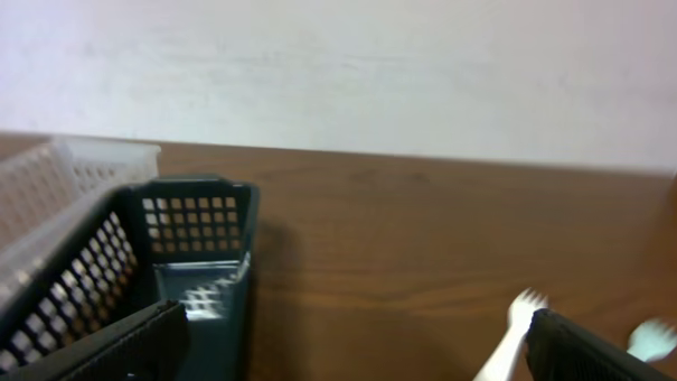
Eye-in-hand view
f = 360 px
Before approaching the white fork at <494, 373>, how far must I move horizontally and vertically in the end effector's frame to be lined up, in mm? 105 mm to the right, 162 mm down
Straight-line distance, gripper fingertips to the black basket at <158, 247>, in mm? 321 mm
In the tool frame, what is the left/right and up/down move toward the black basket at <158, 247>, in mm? 193 mm to the left, 116 mm down
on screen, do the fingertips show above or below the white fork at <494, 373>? above
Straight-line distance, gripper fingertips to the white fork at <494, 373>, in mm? 229 mm
